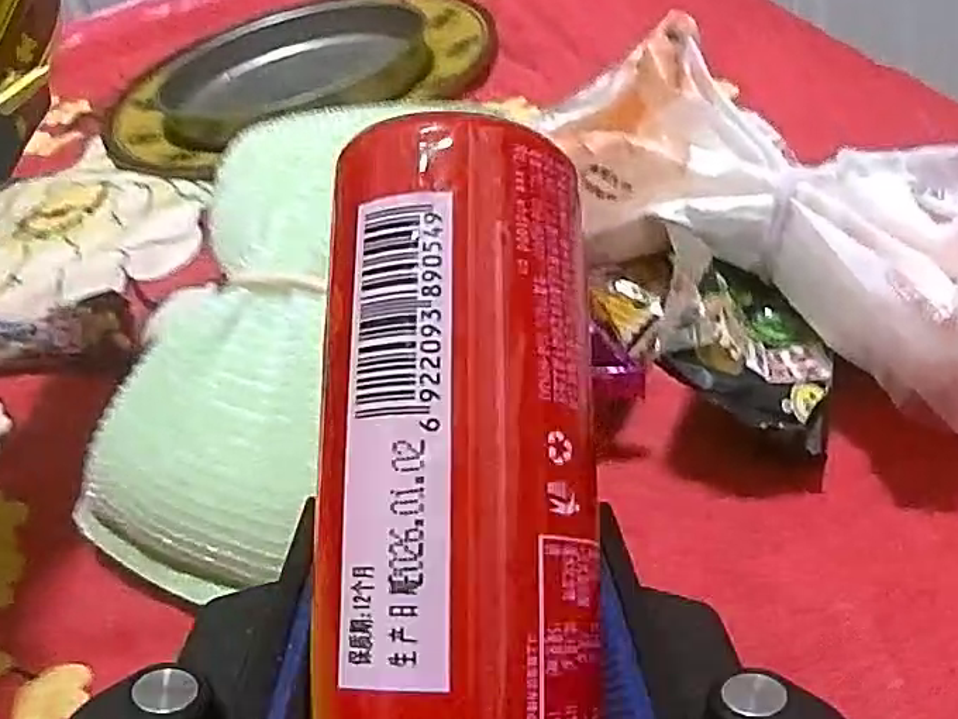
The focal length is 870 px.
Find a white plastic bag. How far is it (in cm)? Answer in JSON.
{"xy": [875, 236], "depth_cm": 18.7}
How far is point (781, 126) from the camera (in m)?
0.300
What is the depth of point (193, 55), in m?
0.445
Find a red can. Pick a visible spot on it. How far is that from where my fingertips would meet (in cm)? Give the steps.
Where the fingertips would meet: pixel (465, 553), depth ≈ 12.9 cm
Red can: pixel (459, 405), depth ≈ 9.4 cm
Ahead = object depth - fingertip depth = 9.4 - 12.9 = -3.5 cm
Right of the fingertips ≈ -0.1 cm
Down from the fingertips ≈ -2.7 cm
Total distance = √(ahead² + right² + down²) = √((-3.5)² + (-0.1)² + (-2.7)²) = 4.4 cm
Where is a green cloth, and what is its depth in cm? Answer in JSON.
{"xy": [213, 433], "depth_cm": 18.2}
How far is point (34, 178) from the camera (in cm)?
38.2
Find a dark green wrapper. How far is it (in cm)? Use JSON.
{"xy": [748, 348], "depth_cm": 19.9}
